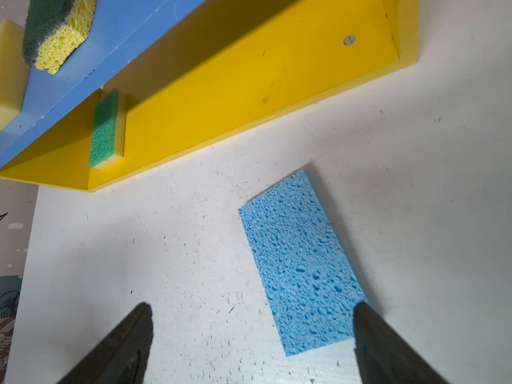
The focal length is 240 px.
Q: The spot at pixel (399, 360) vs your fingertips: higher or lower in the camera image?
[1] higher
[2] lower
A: [2] lower
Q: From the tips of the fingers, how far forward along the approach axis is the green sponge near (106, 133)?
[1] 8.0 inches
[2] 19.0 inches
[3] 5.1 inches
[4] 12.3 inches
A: [4] 12.3 inches
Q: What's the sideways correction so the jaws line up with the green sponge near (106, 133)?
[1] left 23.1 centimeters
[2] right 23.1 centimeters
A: [1] left 23.1 centimeters
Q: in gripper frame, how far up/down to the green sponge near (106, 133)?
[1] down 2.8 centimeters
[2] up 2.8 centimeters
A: [1] down 2.8 centimeters
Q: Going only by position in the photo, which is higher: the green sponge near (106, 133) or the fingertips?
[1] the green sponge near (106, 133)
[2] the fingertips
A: [1] the green sponge near (106, 133)
